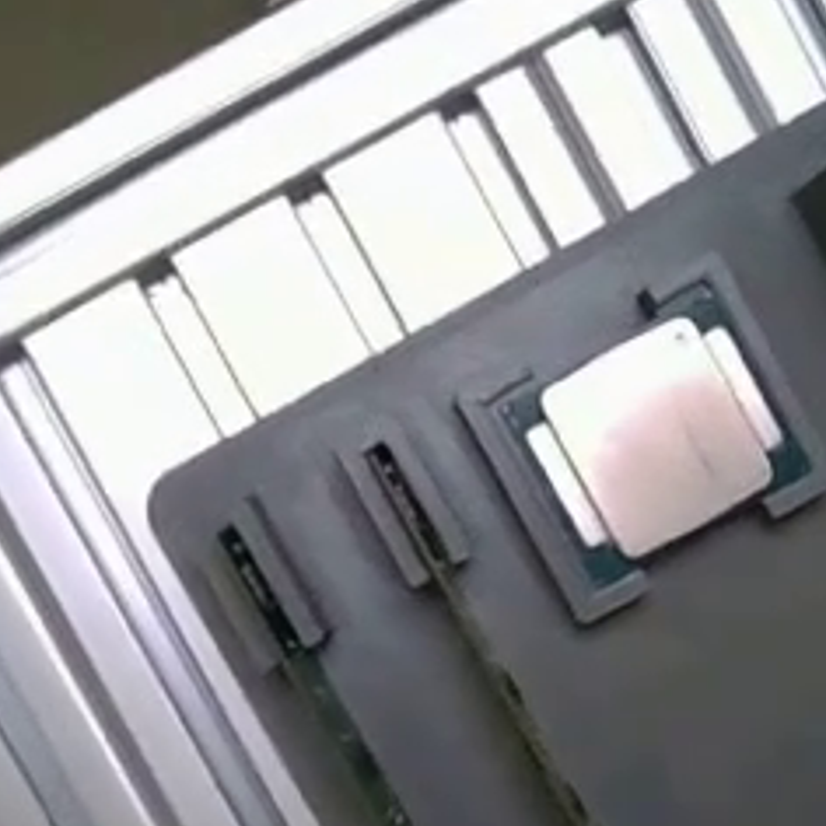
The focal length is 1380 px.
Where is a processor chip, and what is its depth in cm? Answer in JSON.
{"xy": [659, 432], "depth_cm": 29.4}
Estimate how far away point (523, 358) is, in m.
0.305
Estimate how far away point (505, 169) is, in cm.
31.5
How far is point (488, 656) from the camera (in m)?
0.307
